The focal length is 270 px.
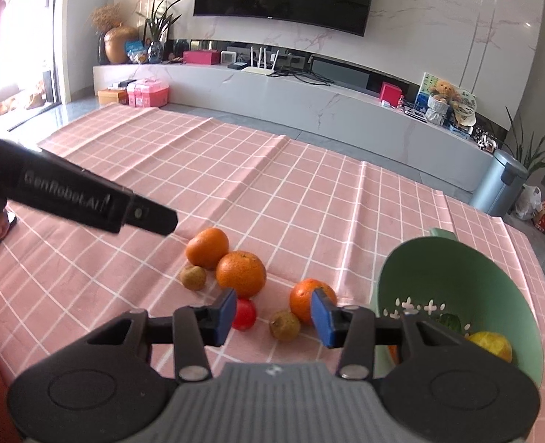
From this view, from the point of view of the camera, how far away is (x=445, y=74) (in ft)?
4.333

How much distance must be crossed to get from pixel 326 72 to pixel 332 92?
1.070 ft

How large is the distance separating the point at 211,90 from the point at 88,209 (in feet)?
6.173

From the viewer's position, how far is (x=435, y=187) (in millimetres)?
1410

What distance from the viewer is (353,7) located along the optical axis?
1223mm

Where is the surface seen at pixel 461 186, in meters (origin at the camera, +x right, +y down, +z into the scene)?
(1.225, -0.238, 1.468)

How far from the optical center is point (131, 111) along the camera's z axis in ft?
1.963

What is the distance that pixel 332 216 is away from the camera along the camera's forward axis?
14.44 inches

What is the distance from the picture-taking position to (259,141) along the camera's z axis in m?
0.515

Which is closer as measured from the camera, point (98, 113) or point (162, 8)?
point (98, 113)

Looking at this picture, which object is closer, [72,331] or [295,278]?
[72,331]

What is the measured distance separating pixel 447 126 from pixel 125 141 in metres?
1.768

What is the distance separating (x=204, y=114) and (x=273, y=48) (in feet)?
2.224

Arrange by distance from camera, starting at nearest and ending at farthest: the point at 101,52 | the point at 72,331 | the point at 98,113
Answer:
the point at 72,331 → the point at 98,113 → the point at 101,52

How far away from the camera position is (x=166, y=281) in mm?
251

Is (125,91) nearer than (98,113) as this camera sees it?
No

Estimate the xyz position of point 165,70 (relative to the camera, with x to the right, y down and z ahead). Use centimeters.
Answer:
(-80.1, -113.9, 171.4)

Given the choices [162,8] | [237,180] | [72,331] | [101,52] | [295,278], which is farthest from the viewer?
[101,52]

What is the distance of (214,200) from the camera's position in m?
0.357

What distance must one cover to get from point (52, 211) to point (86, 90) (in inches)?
117.95

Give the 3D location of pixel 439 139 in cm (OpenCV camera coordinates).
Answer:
(100.4, -49.9, 137.6)

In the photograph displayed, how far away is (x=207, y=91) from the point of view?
1.721 meters

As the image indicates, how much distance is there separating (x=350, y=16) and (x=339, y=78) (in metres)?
0.470
